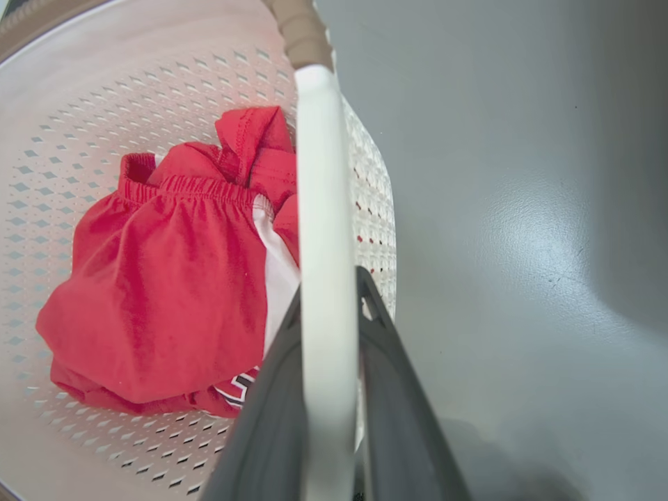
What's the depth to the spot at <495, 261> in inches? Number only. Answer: 8.6
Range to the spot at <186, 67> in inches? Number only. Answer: 6.3
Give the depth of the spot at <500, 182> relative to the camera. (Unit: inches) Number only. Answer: 8.4
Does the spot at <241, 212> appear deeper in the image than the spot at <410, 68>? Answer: no
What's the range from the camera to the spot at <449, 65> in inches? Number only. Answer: 8.7
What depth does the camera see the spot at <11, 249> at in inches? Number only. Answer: 8.7
